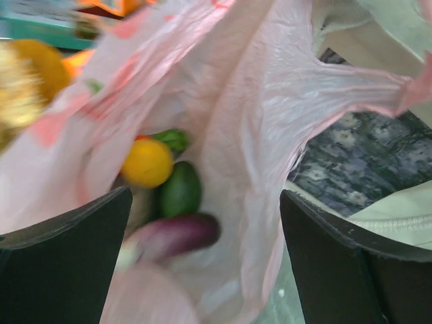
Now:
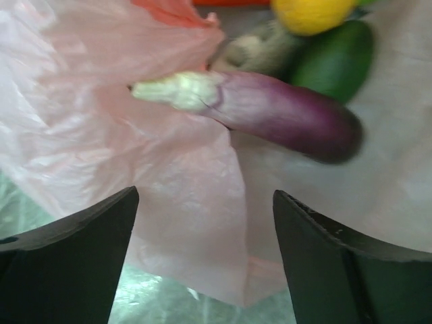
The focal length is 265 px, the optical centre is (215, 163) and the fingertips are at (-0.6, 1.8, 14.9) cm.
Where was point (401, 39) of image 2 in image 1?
[207, 170]
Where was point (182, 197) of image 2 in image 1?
out of view
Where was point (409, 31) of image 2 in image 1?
[207, 166]
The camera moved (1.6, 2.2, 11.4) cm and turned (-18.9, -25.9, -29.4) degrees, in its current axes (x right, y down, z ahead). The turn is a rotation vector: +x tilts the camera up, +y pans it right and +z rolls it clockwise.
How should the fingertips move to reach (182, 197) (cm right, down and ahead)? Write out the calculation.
Match in image 1: out of view, so can't triangulate
Depth ~ 15.1 cm
Right of the camera = (x - centre x) * depth / focal length = (182 - 215) * 15.1 / 265 = -1.9 cm
Down from the camera = (y - centre y) * depth / focal length = (197 - 163) * 15.1 / 265 = 1.9 cm
From the fingertips = (right, down, depth) - fingertips = (-1.9, 1.9, 15.1) - (-0.6, 1.8, 14.9) = (-1.3, 0.1, 0.2) cm
Between the fingers? yes
